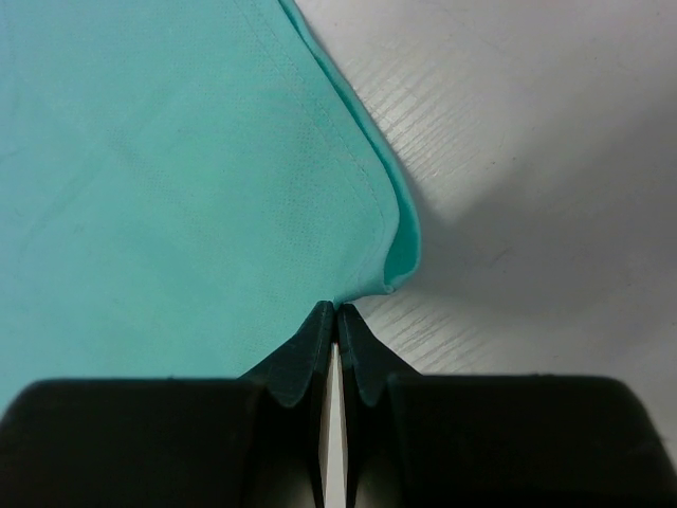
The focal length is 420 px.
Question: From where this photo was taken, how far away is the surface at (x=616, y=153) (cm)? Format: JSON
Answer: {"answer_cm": 12.5}

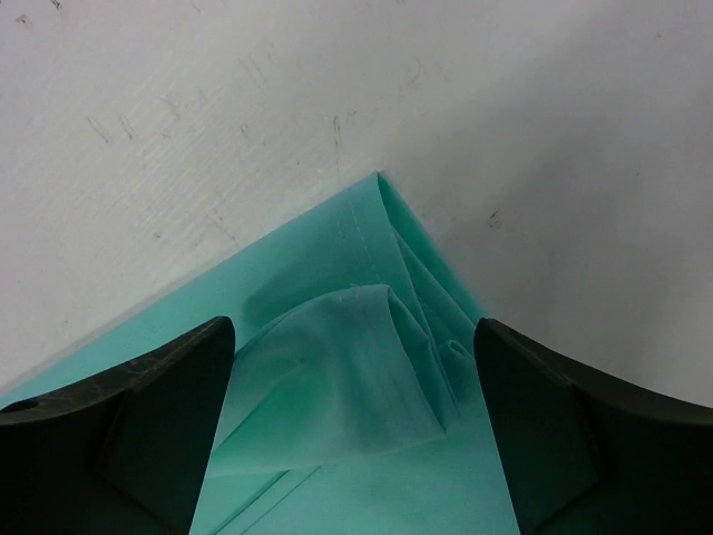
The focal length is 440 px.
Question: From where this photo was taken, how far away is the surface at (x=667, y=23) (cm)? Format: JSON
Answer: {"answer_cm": 13.8}

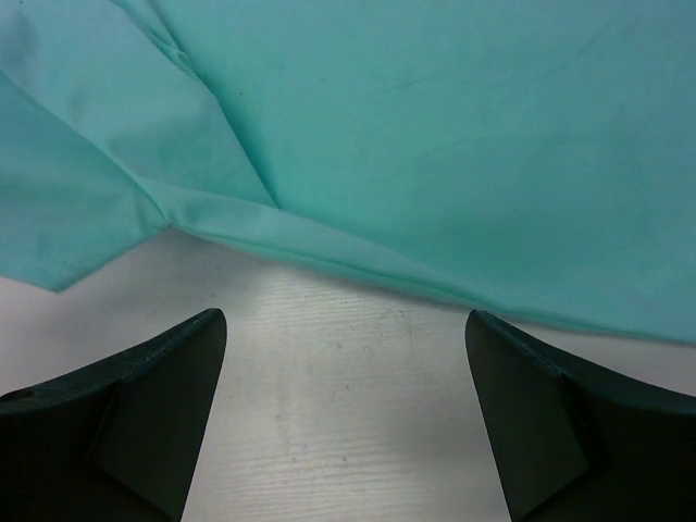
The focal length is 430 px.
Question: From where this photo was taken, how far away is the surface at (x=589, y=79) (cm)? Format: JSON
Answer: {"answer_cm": 27.2}

